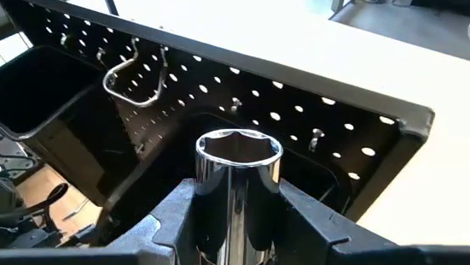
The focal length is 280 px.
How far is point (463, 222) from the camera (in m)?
0.491
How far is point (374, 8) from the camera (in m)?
2.344
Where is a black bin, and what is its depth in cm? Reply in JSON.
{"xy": [43, 100], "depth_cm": 25.3}
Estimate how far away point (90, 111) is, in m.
0.223
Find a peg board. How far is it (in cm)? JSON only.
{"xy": [374, 126], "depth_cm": 11.0}
